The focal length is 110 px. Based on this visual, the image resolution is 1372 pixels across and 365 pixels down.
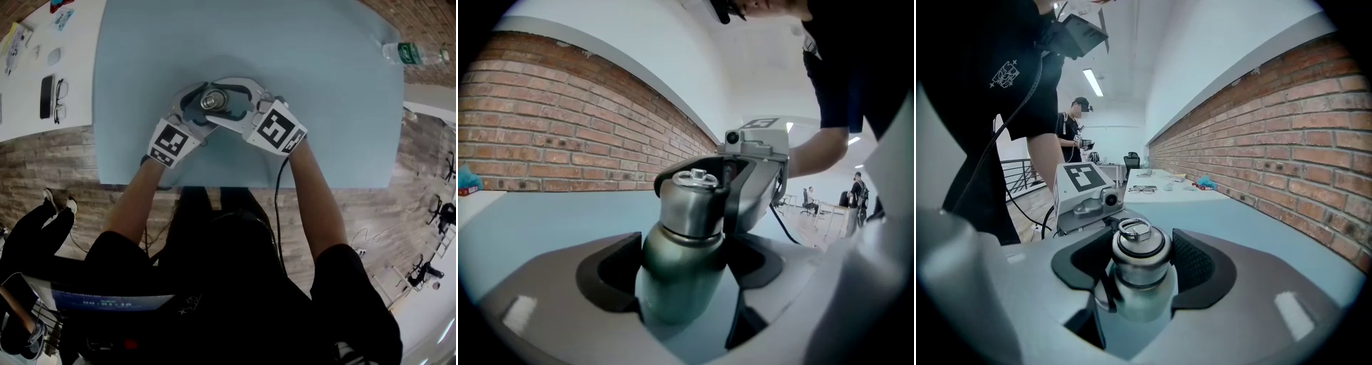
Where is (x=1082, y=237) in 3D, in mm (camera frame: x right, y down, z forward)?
(-42, 39, 62)

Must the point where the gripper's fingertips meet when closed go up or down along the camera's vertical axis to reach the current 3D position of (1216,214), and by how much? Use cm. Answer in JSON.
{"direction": "down", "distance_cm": 8.1}

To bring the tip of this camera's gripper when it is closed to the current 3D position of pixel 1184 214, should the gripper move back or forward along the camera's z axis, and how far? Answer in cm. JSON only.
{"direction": "forward", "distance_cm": 27.1}

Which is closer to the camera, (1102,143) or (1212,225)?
(1212,225)

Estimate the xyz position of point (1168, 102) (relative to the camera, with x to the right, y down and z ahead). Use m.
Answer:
(0.309, -0.978, 1.156)

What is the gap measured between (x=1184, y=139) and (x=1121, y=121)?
3290mm

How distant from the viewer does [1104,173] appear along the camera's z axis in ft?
0.613

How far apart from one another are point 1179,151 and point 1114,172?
2.474 metres

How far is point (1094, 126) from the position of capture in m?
3.612

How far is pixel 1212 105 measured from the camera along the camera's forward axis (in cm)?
60.1

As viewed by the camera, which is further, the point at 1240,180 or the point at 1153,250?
the point at 1240,180

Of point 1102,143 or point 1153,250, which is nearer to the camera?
point 1153,250

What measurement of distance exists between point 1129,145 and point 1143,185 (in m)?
3.209

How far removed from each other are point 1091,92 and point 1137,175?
12.524 feet

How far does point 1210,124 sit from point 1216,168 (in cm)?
33.3

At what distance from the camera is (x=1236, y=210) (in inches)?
14.88

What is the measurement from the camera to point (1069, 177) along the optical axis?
13.3 cm

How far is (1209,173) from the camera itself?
2.347 ft

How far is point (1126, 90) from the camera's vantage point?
2.847 metres

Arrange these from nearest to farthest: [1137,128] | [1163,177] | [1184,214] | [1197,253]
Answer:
[1197,253], [1184,214], [1163,177], [1137,128]

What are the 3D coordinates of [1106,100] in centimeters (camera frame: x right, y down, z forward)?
(-143.1, -305.5, 345.6)

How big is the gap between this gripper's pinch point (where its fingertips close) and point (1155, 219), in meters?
0.264

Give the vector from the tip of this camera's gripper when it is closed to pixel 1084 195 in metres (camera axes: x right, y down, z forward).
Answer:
(-0.072, -0.033, 0.025)

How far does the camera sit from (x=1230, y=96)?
437 mm

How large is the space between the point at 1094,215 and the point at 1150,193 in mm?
475

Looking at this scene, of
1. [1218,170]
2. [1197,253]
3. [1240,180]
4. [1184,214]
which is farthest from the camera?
[1218,170]

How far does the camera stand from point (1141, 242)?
0.072 meters
